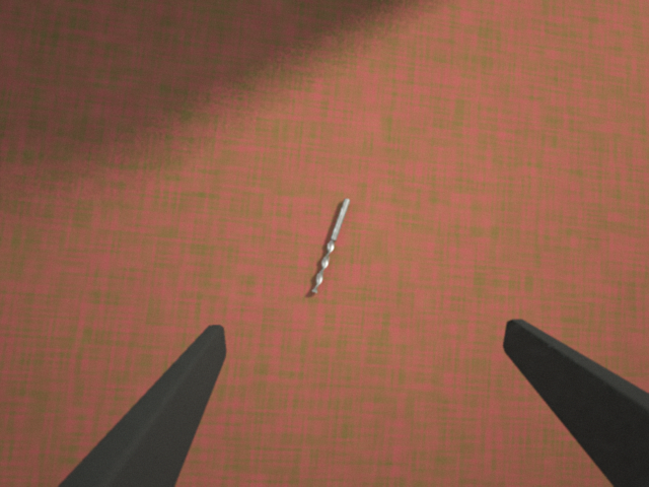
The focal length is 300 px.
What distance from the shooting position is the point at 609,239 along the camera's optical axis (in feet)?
0.840

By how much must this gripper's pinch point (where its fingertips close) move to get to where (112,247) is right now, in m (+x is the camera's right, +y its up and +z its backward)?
(-0.165, 0.034, -0.095)

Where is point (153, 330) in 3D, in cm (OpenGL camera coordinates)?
(-12.0, -6.1, -21.3)

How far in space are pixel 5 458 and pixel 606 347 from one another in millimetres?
445

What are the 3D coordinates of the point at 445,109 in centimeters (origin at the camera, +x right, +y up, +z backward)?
(9.9, 11.0, -24.8)

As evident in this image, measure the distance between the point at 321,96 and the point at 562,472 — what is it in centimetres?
34.8

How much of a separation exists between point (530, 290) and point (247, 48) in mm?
294

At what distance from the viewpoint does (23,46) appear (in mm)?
217

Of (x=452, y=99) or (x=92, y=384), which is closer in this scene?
(x=92, y=384)

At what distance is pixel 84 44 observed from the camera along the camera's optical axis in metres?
0.221

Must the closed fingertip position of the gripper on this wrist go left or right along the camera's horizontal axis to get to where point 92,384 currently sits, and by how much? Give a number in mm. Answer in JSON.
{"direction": "left", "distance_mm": 173}

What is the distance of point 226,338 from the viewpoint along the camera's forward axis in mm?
218

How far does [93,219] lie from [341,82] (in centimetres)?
20.9

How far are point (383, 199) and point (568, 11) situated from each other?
0.788 ft

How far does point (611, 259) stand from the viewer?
25.5 centimetres

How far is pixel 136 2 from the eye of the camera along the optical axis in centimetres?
22.7

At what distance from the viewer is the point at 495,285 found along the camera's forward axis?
24.2 centimetres

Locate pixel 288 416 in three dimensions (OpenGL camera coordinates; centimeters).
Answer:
(-2.6, -12.4, -21.8)

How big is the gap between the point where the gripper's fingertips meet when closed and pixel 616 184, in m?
0.286

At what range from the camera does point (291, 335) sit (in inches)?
8.76

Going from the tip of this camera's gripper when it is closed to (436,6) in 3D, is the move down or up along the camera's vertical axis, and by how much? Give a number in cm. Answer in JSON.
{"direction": "up", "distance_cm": 23.4}

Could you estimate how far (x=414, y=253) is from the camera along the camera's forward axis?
0.777 feet

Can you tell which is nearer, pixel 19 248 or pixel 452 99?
pixel 19 248

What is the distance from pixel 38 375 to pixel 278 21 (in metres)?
0.306
